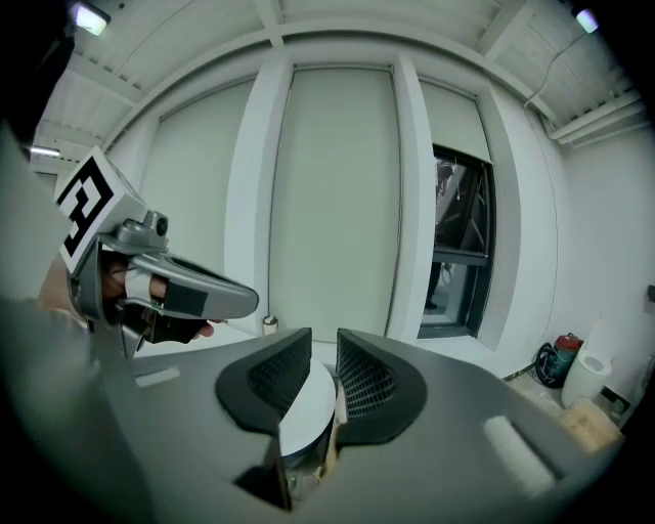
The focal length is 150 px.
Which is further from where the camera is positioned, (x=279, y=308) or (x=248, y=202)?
(x=279, y=308)

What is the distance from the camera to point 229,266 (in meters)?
0.821

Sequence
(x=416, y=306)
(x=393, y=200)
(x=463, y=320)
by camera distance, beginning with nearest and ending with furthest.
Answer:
1. (x=416, y=306)
2. (x=393, y=200)
3. (x=463, y=320)

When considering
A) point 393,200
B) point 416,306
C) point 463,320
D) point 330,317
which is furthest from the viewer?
point 463,320

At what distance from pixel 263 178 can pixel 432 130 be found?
1.195 meters

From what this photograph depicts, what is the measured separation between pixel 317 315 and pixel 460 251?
42.96 inches

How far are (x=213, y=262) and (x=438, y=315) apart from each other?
1891 mm

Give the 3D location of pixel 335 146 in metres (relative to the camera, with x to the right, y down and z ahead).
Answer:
(0.052, -0.697, 0.834)

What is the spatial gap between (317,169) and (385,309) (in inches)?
37.36

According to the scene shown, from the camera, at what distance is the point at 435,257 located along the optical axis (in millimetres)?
931

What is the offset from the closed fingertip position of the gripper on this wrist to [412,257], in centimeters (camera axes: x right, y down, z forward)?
(43.1, -6.2, 59.7)

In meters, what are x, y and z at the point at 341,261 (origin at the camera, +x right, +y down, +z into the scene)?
(0.084, 0.013, 0.892)

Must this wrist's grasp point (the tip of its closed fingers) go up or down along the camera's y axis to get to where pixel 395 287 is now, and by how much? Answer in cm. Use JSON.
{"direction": "down", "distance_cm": 11.2}

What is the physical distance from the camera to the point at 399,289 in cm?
81.2

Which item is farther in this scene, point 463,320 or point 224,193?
point 463,320

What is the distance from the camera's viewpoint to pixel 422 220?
0.657m

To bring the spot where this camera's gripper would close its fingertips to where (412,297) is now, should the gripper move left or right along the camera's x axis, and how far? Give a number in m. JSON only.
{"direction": "right", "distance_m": 0.431}

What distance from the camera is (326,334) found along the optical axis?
941mm

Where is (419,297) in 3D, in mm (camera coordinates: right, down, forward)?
(457, 188, 688)

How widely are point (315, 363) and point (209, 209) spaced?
4.044 ft

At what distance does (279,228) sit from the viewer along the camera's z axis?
0.917m

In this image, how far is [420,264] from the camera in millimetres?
675

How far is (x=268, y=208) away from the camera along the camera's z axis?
0.887 metres

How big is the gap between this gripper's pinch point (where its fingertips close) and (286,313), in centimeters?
94.1

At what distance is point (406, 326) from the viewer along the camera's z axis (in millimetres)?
708

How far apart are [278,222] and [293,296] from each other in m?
0.467

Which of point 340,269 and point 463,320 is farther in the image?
point 463,320
